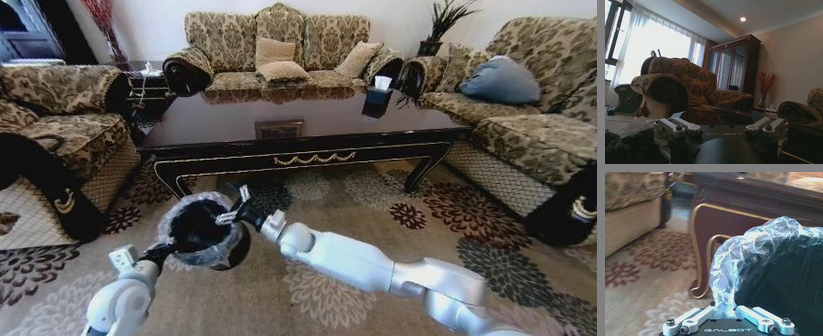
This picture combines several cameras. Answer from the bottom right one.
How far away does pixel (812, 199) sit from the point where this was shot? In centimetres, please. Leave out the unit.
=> 49.5
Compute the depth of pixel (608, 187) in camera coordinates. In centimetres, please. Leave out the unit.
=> 70.3
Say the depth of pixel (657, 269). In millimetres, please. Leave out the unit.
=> 913
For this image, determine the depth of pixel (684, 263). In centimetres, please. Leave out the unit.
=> 101.0
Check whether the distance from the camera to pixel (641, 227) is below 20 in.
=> Nope
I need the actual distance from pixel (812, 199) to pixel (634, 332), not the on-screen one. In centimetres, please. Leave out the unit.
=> 68.3
